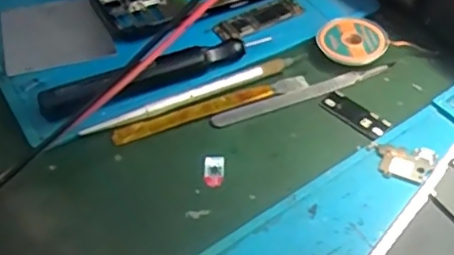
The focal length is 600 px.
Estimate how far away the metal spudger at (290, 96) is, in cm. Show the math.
Edges: (211, 124), (389, 67)
True size across the view ≈ 11.5 cm
Size in the image = √((389 − 211)² + (124 − 67)²) = 187 px
Distance = focal length × true size ÷ size in the image = 600 × 11.5 ÷ 187 = 36.9 cm
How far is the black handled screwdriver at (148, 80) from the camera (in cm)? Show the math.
Edges: (39, 110), (251, 44)
True size across the view ≈ 13.2 cm
Size in the image = √((251 − 39)² + (110 − 44)²) = 222 px
Distance = focal length × true size ÷ size in the image = 600 × 13.2 ÷ 222 = 35.7 cm
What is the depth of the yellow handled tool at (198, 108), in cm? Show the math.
Edges: (112, 138), (304, 77)
True size across the view ≈ 12.0 cm
Size in the image = √((304 − 112)² + (138 − 77)²) = 201 px
Distance = focal length × true size ÷ size in the image = 600 × 12.0 ÷ 201 = 35.8 cm
